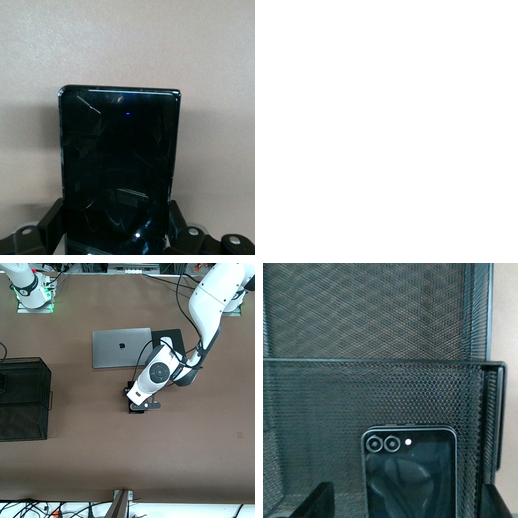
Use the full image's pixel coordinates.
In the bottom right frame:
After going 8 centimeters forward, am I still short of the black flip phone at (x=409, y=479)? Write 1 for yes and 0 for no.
1
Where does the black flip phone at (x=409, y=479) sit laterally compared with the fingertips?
left by 0.8 centimeters
